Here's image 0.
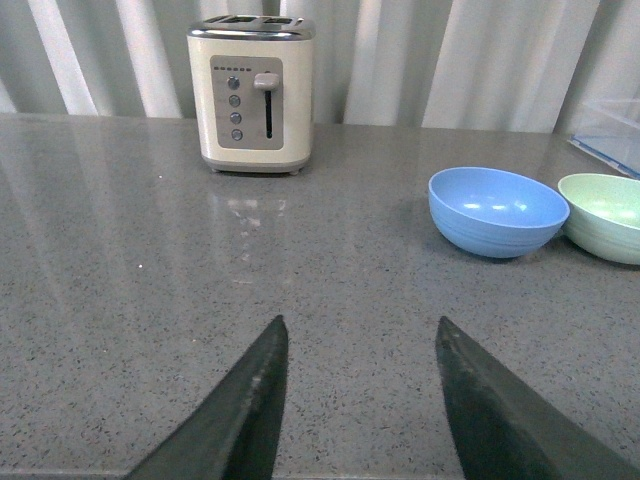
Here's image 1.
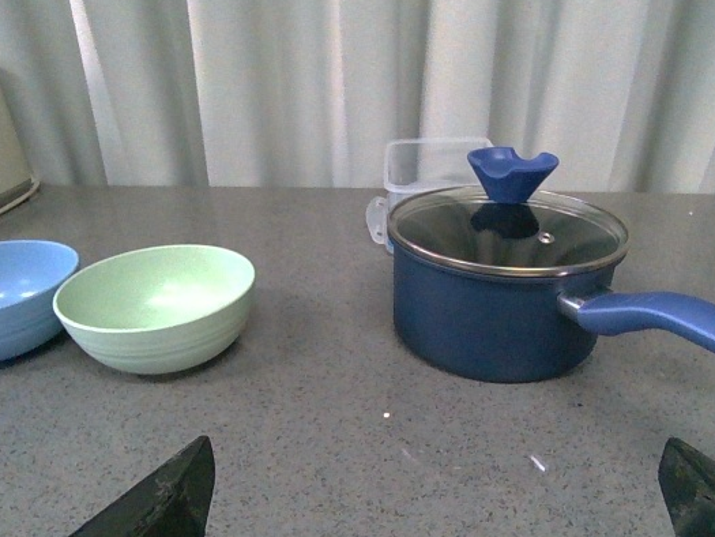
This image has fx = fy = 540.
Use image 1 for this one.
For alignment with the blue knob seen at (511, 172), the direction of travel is right.
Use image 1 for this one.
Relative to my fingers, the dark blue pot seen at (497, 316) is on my right.
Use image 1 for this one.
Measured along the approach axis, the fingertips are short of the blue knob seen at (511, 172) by 31 centimeters.
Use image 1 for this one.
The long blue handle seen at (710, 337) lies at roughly 26 centimeters from the camera.
